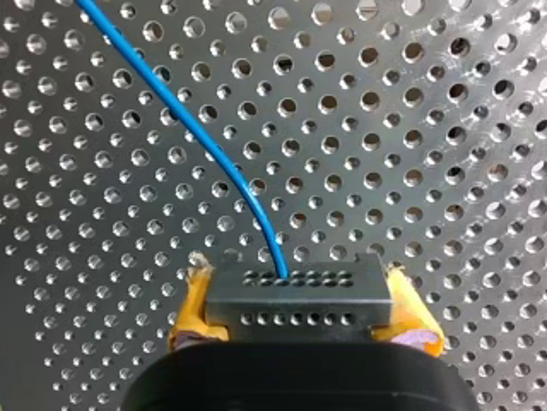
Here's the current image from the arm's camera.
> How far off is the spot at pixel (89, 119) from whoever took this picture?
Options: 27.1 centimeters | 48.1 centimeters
27.1 centimeters
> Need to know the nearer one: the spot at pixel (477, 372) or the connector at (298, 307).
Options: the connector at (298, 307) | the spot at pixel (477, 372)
the connector at (298, 307)
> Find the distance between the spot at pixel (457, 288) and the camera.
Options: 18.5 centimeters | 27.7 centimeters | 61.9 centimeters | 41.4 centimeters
27.7 centimeters
